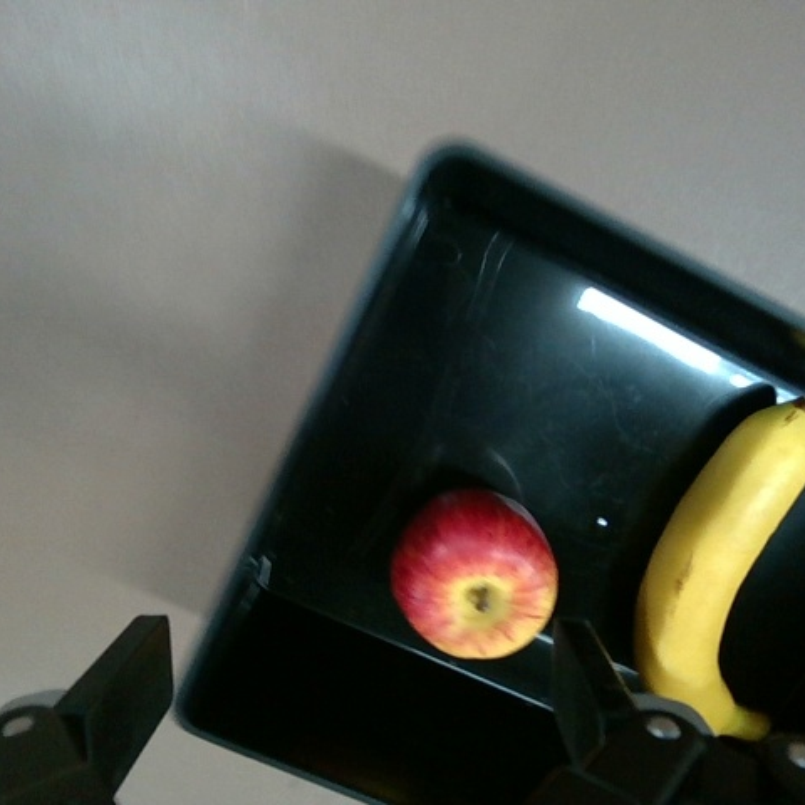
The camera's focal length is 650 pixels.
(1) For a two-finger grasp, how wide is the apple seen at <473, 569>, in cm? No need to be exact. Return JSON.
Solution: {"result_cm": 7}
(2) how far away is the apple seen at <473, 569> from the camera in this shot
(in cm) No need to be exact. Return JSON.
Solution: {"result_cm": 27}
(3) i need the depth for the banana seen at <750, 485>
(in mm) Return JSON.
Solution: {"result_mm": 293}
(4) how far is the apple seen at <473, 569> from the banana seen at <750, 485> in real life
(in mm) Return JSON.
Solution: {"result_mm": 134}
